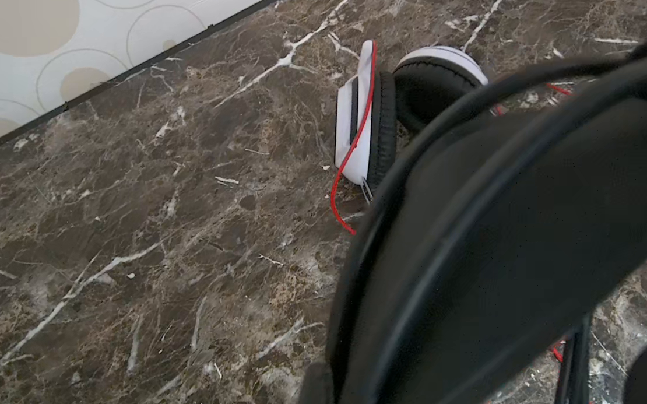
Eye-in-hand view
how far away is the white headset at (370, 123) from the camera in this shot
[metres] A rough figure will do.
0.31 m.
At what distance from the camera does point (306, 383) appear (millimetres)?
It's about 89 mm away.
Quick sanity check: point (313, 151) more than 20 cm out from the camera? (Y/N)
Y
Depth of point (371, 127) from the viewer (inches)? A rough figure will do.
Roughly 12 in from the viewpoint.
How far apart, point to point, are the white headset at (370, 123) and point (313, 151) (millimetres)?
Around 113 mm.
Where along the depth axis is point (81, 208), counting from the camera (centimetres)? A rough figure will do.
Estimated at 41 cm.
